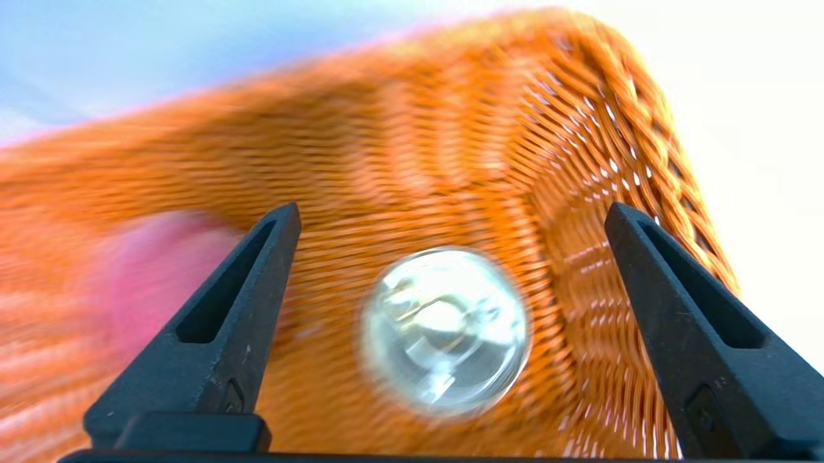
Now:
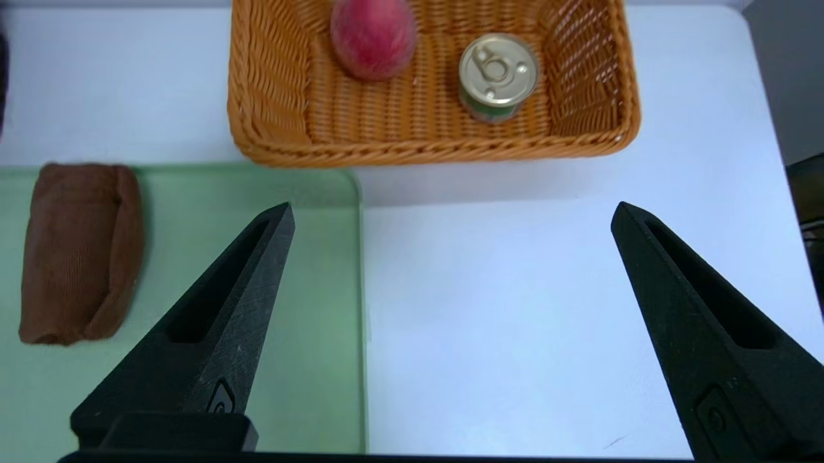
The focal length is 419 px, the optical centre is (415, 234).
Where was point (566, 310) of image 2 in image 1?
out of view
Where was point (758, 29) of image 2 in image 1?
out of view
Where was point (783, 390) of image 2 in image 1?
on the gripper
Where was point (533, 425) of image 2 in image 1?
out of view
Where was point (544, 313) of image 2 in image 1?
out of view
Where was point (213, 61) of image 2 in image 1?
out of view
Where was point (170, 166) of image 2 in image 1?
out of view
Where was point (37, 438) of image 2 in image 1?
out of view
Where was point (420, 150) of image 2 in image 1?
out of view
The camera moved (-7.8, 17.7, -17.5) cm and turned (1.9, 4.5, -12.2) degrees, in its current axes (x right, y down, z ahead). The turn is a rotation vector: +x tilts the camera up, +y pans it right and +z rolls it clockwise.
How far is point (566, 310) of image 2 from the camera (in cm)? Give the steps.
In image 1: out of view, so can't triangulate
Depth by eye ≈ 35.7 cm
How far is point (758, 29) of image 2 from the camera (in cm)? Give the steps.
In image 1: out of view, so can't triangulate
Depth by eye ≈ 49.2 cm
